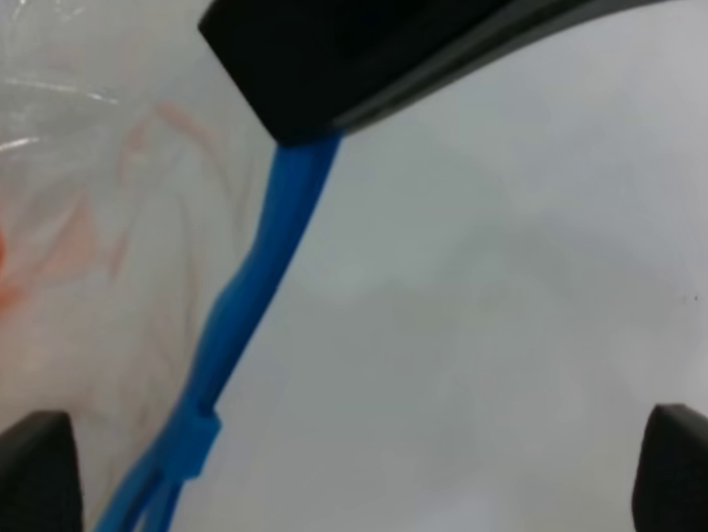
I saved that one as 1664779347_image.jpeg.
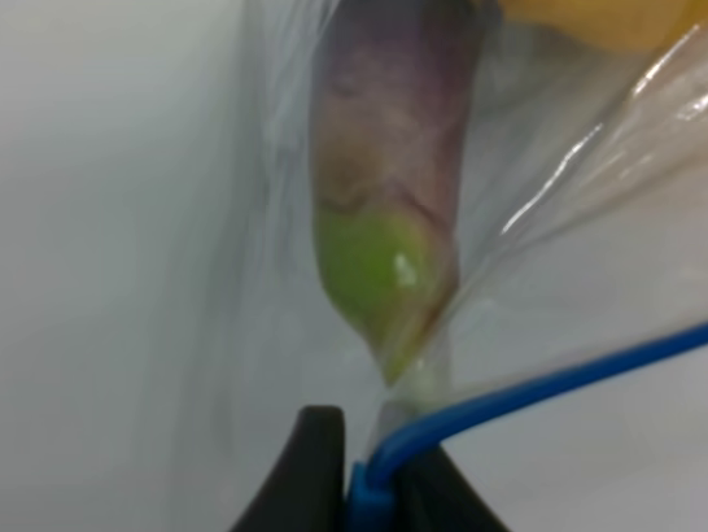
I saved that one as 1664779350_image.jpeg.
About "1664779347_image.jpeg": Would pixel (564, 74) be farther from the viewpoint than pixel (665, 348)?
yes

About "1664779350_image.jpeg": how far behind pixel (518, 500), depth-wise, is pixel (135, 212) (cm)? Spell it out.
five centimetres

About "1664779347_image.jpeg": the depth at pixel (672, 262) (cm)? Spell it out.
twenty-five centimetres

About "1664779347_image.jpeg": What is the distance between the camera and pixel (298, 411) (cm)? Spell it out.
twenty-three centimetres

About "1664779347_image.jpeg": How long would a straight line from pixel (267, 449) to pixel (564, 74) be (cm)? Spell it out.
sixteen centimetres

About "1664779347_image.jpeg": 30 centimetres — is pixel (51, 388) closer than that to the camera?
yes

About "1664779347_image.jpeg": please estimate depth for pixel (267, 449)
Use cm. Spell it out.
twenty-three centimetres

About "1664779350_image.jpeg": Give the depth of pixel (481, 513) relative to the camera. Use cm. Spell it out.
nine centimetres

